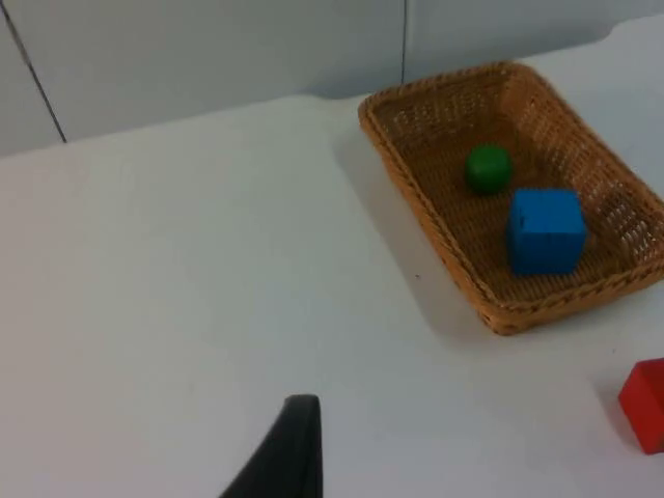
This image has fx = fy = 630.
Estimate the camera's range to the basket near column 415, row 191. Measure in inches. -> Approximately 21.2 in.
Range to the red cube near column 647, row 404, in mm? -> It's 431 mm away.
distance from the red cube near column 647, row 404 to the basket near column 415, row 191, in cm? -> Estimated: 23.6 cm.
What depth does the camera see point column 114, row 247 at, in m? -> Point column 114, row 247 sits about 0.603 m away.
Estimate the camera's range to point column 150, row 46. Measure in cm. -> It's 66.2 cm away.
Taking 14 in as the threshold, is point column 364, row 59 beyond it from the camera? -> Yes.
